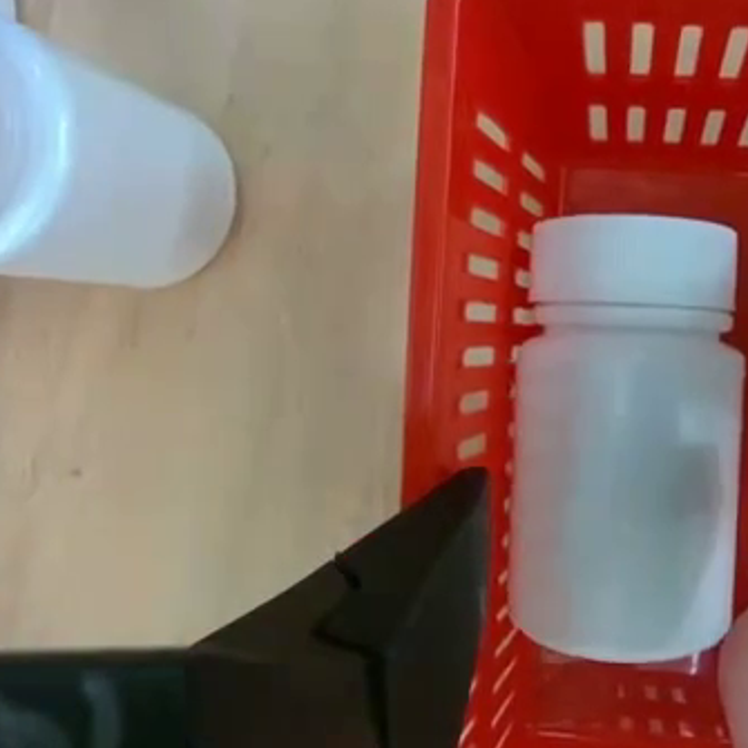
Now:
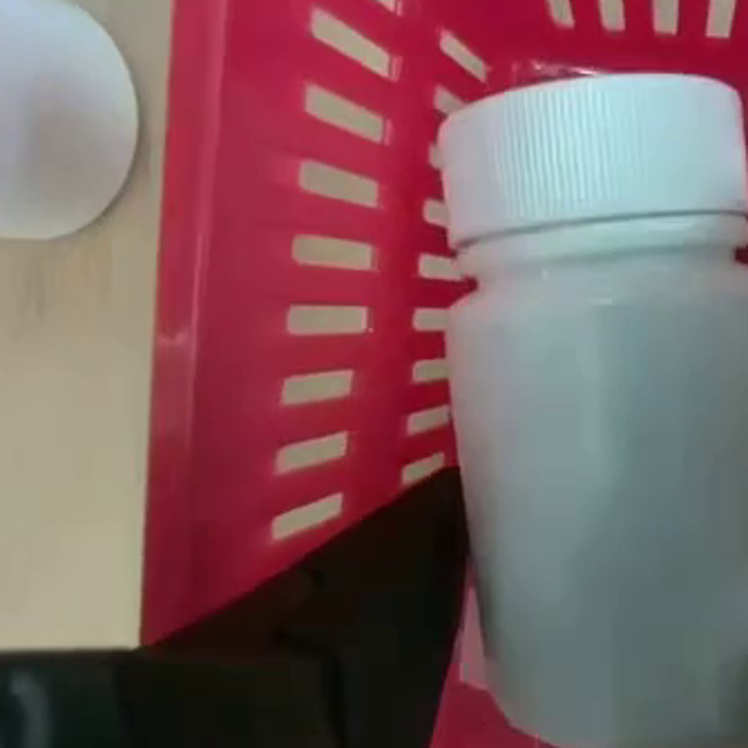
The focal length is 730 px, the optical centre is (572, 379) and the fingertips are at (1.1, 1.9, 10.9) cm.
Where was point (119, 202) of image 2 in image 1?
[215, 260]
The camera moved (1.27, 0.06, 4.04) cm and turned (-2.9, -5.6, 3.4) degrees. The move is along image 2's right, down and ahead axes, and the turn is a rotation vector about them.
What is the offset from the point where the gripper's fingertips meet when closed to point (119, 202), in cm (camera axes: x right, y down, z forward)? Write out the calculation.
Match in image 1: (215, 260)
Lens distortion: small
With the camera's turn undone = (215, 260) rotated by (2.9, 5.6, -3.4) degrees = (290, 246)
Parallax in x = 290 - 119 = 171 px
Pixels from centre = 290 - 572 = -282 px
Depth = (focal length * move right - pixels from centre * move ahead) / parallax = (730 * 1.27 - (-282) * 4.04) / 171 = (927.1 - (-1139.28)) / 171 = 2066.38 / 171 = 12.1 cm
Right of the camera = (x - centre x) * depth / focal length = (119 - 572) * 12.1 / 730 = -7.5 cm
Down from the camera = (y - centre y) * depth / focal length = (202 - 379) * 12.1 / 730 = -2.9 cm
Offset = (right, down, depth) - fingertips = (-7.5, -2.9, 12.1) - (1.1, 1.9, 10.9) = (-8.6, -4.8, 1.2) cm
Between the fingers? no
